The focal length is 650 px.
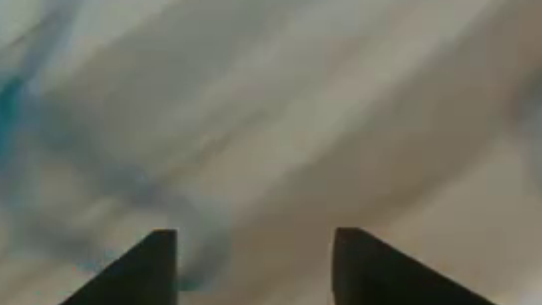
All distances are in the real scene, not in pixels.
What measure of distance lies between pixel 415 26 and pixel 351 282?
10.8 cm

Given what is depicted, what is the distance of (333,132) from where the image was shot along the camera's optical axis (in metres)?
0.18

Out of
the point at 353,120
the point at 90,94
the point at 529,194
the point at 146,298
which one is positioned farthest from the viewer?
the point at 529,194

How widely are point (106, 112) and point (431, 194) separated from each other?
98mm

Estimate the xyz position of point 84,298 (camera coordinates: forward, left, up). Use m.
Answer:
(0.076, 0.023, -0.018)

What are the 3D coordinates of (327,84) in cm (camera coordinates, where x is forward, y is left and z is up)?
(18.1, -1.5, 1.9)

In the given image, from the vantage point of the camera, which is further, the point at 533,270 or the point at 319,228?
the point at 533,270

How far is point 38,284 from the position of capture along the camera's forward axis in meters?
0.16

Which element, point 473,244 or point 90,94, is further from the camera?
point 473,244

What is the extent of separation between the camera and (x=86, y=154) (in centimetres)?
16.3

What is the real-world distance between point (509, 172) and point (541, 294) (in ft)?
0.14

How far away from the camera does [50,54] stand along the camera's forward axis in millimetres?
156

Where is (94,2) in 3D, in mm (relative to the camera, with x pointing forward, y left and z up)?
(158, 44, 37)

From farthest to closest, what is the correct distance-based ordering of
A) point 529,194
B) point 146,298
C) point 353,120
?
point 529,194 > point 353,120 > point 146,298

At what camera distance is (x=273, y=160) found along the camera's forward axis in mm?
180

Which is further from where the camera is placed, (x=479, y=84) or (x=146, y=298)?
(x=479, y=84)

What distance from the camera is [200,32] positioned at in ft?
0.55

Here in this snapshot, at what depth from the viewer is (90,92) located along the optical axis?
16.1 centimetres

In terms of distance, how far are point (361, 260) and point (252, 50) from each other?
0.09m

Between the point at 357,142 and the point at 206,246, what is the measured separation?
0.05 metres

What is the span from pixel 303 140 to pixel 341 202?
22 mm

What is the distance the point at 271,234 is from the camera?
0.18 meters

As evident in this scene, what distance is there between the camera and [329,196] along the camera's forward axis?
187mm
